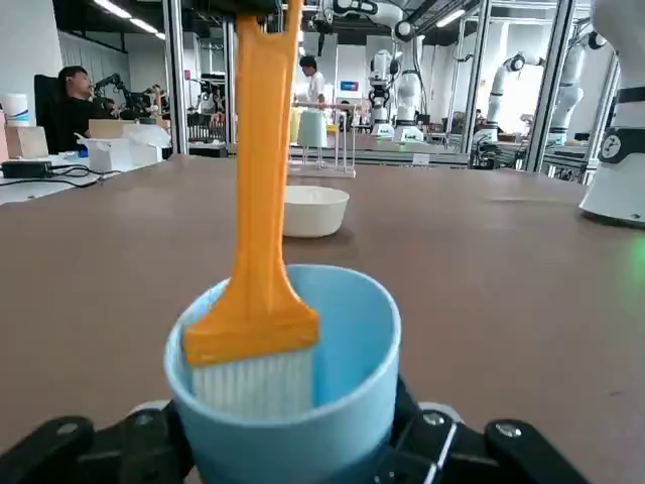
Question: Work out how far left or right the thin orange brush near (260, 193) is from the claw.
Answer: 0.7 cm left

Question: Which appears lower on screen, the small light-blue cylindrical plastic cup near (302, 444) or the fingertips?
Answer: the small light-blue cylindrical plastic cup near (302, 444)

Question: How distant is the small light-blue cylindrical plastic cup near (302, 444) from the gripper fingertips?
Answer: 7.2 cm

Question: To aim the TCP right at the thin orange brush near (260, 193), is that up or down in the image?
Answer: up

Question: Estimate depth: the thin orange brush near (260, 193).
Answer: 9.9 cm

